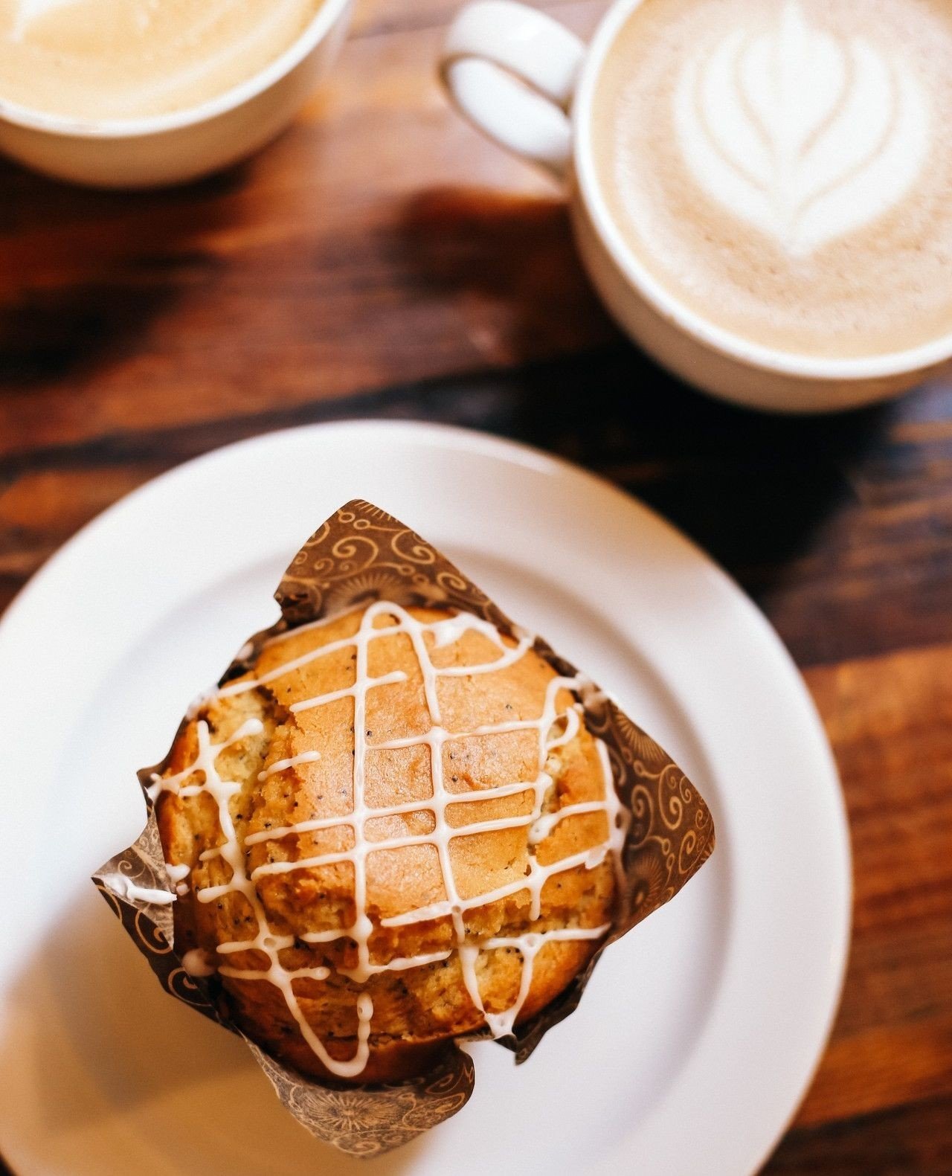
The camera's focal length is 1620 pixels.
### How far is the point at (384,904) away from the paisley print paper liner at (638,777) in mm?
57mm

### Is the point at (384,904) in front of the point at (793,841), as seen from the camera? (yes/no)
Yes

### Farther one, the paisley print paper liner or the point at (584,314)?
The point at (584,314)

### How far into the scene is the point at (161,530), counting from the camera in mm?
320mm

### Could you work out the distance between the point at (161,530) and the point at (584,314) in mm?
102mm

